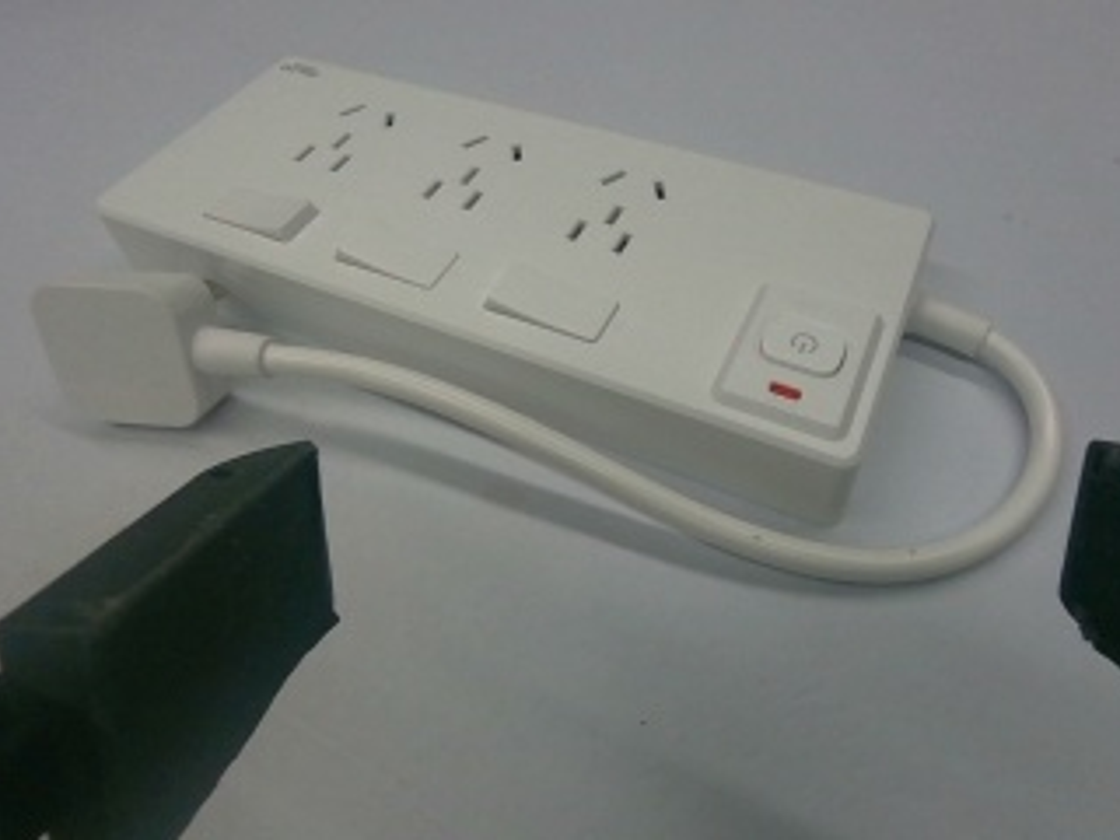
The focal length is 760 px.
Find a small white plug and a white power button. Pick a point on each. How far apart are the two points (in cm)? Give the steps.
Small white plug: pixel (120, 320), depth: about 17.4 cm
White power button: pixel (806, 344), depth: about 16.9 cm
Gap across the image: about 15.6 cm
Depth gap = 17.4 - 16.9 = 0.5 cm
Straight-line distance = sqrt(gap across the image^2 + depth gap^2) = sqrt(15.6^2 + 0.5^2) = 15.6 cm
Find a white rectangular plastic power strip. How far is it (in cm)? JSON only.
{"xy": [642, 288], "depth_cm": 18.4}
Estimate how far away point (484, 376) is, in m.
0.18
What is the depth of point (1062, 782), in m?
0.14
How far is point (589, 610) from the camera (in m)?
0.16
